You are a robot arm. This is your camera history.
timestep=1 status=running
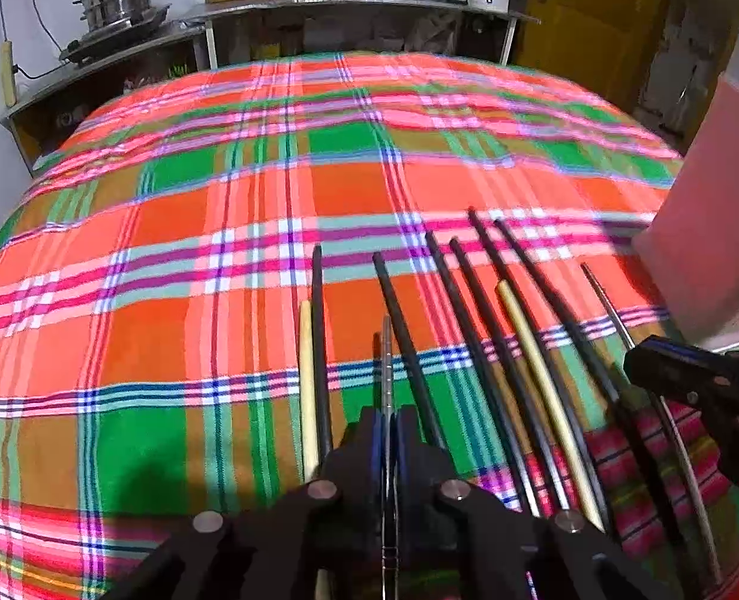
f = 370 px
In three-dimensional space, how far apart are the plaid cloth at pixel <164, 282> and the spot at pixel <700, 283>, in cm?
A straight line from the plaid cloth at pixel <164, 282> to the spot at pixel <700, 283> would be 28.8 cm long.
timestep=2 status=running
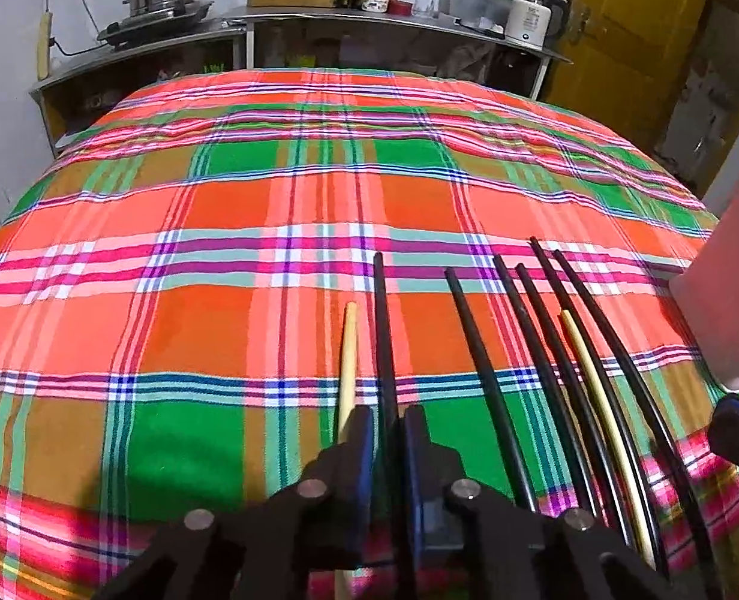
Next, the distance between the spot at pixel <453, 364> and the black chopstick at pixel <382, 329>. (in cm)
A straight line from the spot at pixel <453, 364> to the black chopstick at pixel <382, 329> would be 3.1 cm long.
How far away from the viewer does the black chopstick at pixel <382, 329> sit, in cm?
The photo places the black chopstick at pixel <382, 329> at a depth of 14.8 cm.
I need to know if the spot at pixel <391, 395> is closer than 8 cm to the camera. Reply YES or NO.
NO
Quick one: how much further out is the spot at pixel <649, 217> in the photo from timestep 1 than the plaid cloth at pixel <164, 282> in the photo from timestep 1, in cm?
The depth gap between the plaid cloth at pixel <164, 282> in the photo from timestep 1 and the farther spot at pixel <649, 217> in the photo from timestep 1 is 6.5 cm.
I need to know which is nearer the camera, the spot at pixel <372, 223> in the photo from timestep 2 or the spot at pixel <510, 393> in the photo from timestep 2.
Checking the spot at pixel <372, 223> in the photo from timestep 2 against the spot at pixel <510, 393> in the photo from timestep 2, the one with less depth is the spot at pixel <510, 393> in the photo from timestep 2.
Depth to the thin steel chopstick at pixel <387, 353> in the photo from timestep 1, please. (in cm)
The camera is separated from the thin steel chopstick at pixel <387, 353> in the photo from timestep 1 by 14.3 cm.
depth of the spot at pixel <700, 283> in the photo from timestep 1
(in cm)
From where the picture was taken, the spot at pixel <700, 283> in the photo from timestep 1 is about 14.7 cm away.
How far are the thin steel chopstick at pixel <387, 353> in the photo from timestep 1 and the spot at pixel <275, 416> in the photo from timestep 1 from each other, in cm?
A string stretched from the thin steel chopstick at pixel <387, 353> in the photo from timestep 1 to the spot at pixel <275, 416> in the photo from timestep 1 would measure 4.9 cm.
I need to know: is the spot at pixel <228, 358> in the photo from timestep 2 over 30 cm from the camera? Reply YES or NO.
NO
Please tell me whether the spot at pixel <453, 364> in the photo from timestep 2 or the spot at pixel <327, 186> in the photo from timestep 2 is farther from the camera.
When the spot at pixel <453, 364> in the photo from timestep 2 and the spot at pixel <327, 186> in the photo from timestep 2 are compared by camera distance, the farther is the spot at pixel <327, 186> in the photo from timestep 2.
